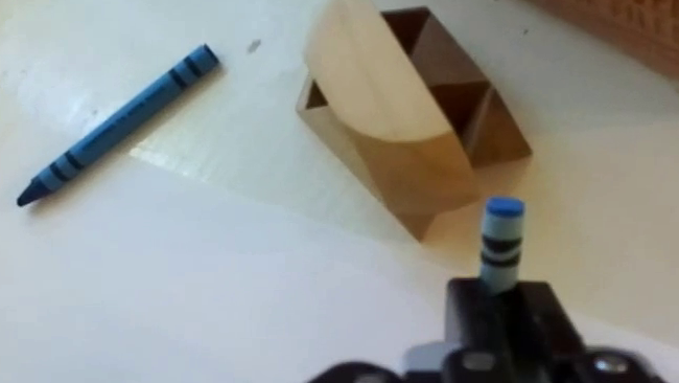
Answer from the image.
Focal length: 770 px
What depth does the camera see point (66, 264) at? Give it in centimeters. 25.9
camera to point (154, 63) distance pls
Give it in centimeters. 27.9
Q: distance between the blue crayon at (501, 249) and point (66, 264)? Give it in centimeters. 16.4
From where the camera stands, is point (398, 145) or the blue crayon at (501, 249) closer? blue crayon at (501, 249)
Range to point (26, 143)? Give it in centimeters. 28.3
